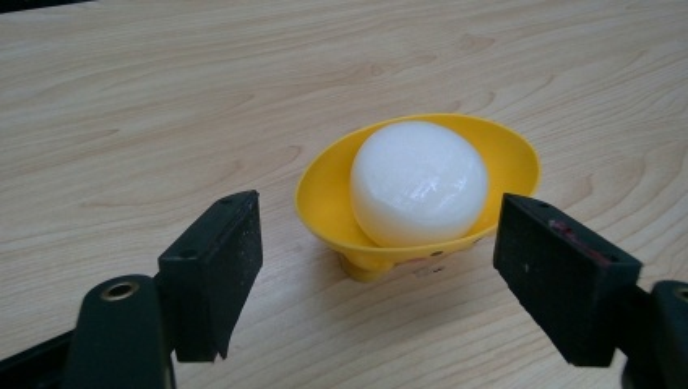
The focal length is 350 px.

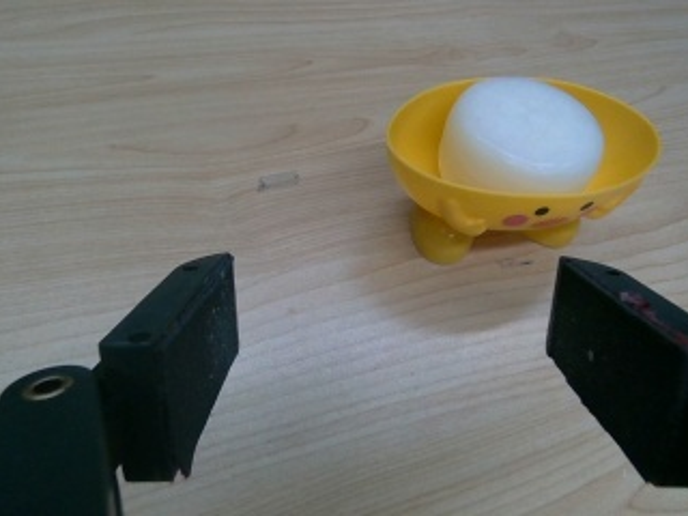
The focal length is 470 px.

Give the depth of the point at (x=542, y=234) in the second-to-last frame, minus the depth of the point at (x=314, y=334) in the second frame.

-4.5 inches

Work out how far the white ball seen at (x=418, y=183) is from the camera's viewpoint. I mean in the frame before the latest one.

6.2 inches

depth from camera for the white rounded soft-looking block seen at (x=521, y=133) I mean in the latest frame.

7.2 inches

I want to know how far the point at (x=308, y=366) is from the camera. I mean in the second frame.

7.4 inches

